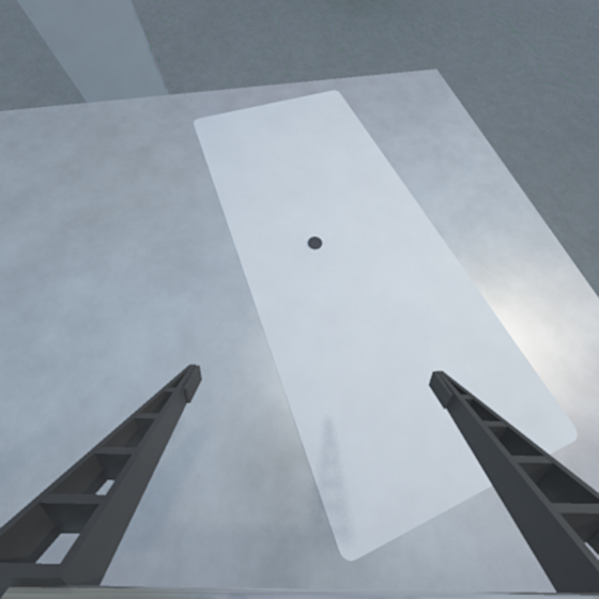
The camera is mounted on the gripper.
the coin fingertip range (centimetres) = 22.4
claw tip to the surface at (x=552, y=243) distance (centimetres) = 39.9
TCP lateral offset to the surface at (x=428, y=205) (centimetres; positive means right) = 16.9
